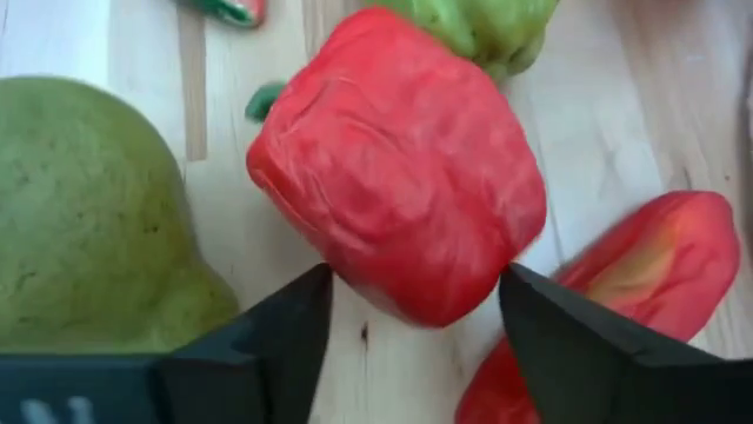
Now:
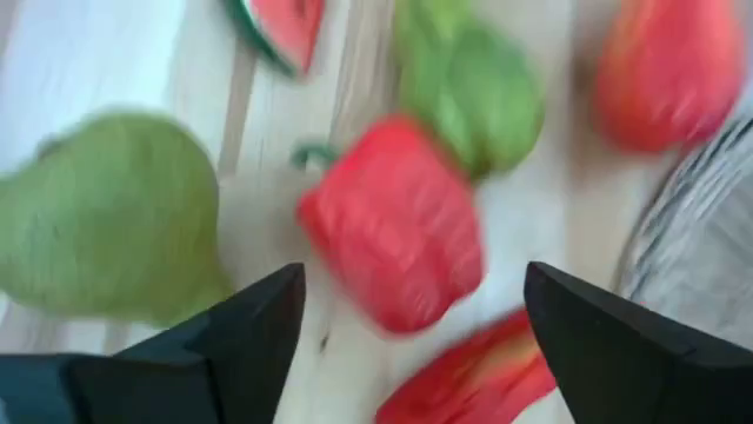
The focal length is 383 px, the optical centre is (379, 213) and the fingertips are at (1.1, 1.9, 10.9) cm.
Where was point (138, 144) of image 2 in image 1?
[22, 103]
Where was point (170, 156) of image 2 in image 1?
[73, 113]
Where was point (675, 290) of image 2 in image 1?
out of view
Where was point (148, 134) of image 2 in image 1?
[39, 94]
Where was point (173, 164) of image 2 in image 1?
[79, 119]
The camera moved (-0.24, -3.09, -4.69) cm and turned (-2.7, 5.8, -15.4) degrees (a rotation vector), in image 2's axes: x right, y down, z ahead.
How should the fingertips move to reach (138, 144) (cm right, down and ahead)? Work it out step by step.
In image 1: (22, 103)
Lens distortion: small
Corrected for the turn = (22, 103) rotated by (2.7, -5.8, 15.4) degrees = (-15, -38)
Parallax in y = -38 - 144 = -182 px
Pixels from centre = -38 - 213 = -251 px
Depth = (focal length * move down - pixels from centre * move ahead) / parallax = (383 * (-3.09) - (-251) * (-4.69)) / (-182) = (-1183.47 - 1177.19) / (-182) = -2360.66 / (-182) = 13.0 cm
Right of the camera = (x - centre x) * depth / focal length = (138 - 379) * 13.0 / 383 = -8.2 cm
Down from the camera = (y - centre y) * depth / focal length = (144 - 213) * 13.0 / 383 = -2.3 cm
From the fingertips = (right, down, depth) - fingertips = (-8.2, -2.3, 13.0) - (1.1, 1.9, 10.9) = (-9.3, -4.2, 2.1) cm
Between the fingers? no
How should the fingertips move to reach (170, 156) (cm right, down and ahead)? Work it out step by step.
In image 1: (73, 113)
Lens distortion: small
Corrected for the turn = (73, 113) rotated by (2.7, -5.8, 15.4) degrees = (43, -9)
Parallax in y = -9 - 156 = -165 px
Pixels from centre = -9 - 213 = -222 px
Depth = (focal length * move down - pixels from centre * move ahead) / parallax = (383 * (-3.09) - (-222) * (-4.69)) / (-165) = (-1183.47 - 1041.18) / (-165) = -2224.65 / (-165) = 13.5 cm
Right of the camera = (x - centre x) * depth / focal length = (170 - 379) * 13.5 / 383 = -7.4 cm
Down from the camera = (y - centre y) * depth / focal length = (156 - 213) * 13.5 / 383 = -2.0 cm
From the fingertips = (right, down, depth) - fingertips = (-7.4, -2.0, 13.5) - (1.1, 1.9, 10.9) = (-8.5, -3.9, 2.6) cm
Between the fingers? no
